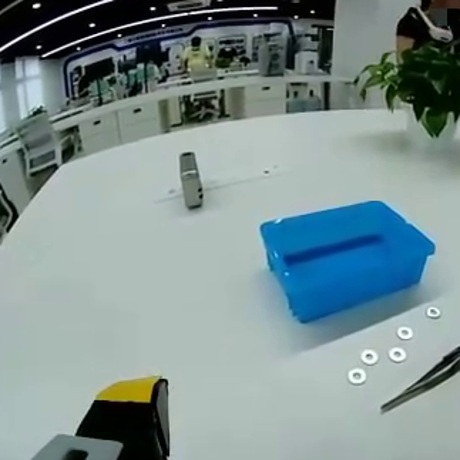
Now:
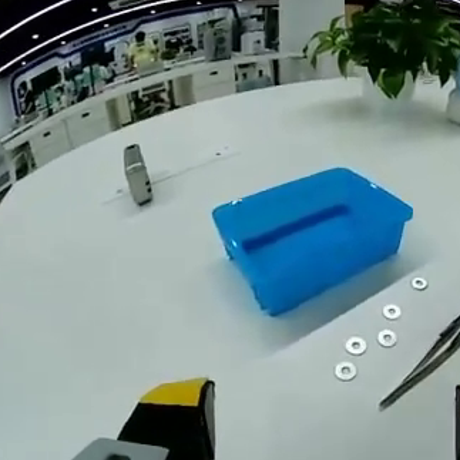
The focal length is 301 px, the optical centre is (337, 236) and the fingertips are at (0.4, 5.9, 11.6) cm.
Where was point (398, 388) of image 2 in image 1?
[399, 397]
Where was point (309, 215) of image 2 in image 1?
[345, 240]
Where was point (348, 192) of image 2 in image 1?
[381, 224]
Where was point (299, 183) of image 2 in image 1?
[339, 210]
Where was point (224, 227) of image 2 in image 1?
[268, 240]
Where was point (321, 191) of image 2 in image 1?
[357, 220]
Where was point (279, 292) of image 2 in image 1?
[310, 304]
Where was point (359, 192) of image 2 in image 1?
[391, 226]
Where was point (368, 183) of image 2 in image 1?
[399, 218]
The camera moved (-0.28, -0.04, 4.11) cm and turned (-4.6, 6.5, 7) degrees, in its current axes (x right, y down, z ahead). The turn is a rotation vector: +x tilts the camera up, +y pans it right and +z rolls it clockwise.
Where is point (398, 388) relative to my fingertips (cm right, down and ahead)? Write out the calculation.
Same point in image 1: (399, 397)
Lens distortion: too large to triangulate
Estimated depth ≈ 20.1 cm
Right of the camera ≈ 4.5 cm
Down from the camera ≈ 11.4 cm
Offset = (right, down, depth) - fingertips = (4.5, 11.4, 20.1) - (0.4, 5.9, 11.6) = (4.1, 5.5, 8.5) cm
If I closed now, would that point be between the fingertips? no
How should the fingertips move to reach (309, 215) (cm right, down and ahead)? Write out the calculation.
Same point in image 1: (345, 240)
Lens distortion: small
Corrected for the turn = (345, 240) rotated by (4.6, -6.5, -7) degrees = (310, 217)
Shift in y = 217 - 215 = 2 px, too small to triangulate
Estimated depth ≈ 34.5 cm
Right of the camera = (x - centre x) × depth / focal length = (309 - 337) × 34.5 / 301 = -3.2 cm
Down from the camera = (y - centre y) × depth / focal length = (215 - 236) × 34.5 / 301 = -2.4 cm
Offset = (right, down, depth) - fingertips = (-3.2, -2.4, 34.5) - (0.4, 5.9, 11.6) = (-3.6, -8.3, 22.9) cm
If I closed now, would that point be between the fingertips? no
